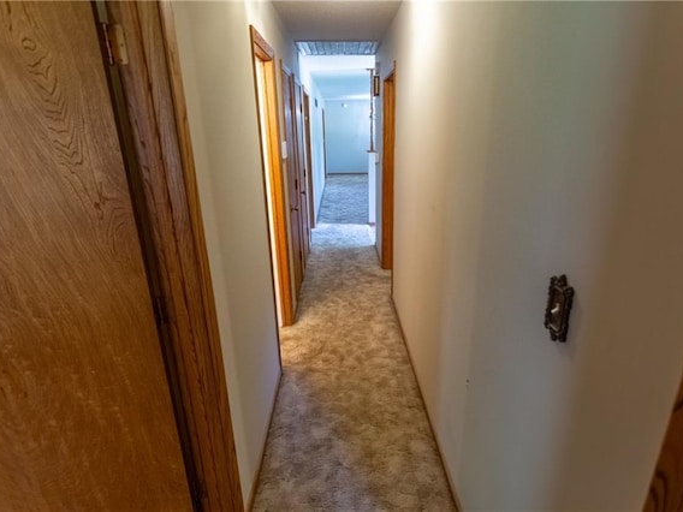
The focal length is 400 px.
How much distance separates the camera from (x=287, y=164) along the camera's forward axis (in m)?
3.24

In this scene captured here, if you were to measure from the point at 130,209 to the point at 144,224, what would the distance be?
52 mm

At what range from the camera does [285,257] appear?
9.96 feet

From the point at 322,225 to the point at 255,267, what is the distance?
428 centimetres

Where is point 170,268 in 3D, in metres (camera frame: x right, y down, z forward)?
(-0.48, 0.04, 1.15)

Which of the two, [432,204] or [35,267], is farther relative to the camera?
[432,204]

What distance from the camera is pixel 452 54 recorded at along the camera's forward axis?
61.5 inches

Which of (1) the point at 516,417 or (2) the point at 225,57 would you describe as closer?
(1) the point at 516,417

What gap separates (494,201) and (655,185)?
612 millimetres

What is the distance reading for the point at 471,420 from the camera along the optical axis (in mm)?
1486

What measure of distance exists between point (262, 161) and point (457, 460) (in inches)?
68.5

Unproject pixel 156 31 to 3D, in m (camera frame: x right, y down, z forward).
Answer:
(-0.44, -0.53, 0.96)

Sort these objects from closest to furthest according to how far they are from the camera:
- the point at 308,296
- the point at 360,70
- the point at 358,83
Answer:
the point at 308,296
the point at 360,70
the point at 358,83

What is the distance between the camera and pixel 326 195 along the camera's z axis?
878 cm

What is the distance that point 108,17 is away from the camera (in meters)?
0.96

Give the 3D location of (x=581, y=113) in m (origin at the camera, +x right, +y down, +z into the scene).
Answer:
(0.46, -0.27, 0.76)

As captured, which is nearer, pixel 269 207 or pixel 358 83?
pixel 269 207

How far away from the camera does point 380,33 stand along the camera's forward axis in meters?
3.65

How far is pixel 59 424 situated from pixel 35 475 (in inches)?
8.3

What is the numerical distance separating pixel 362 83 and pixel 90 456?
352 inches

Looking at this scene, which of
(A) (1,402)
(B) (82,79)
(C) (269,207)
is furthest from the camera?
(C) (269,207)

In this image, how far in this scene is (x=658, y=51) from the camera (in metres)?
0.57

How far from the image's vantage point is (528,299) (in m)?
1.01
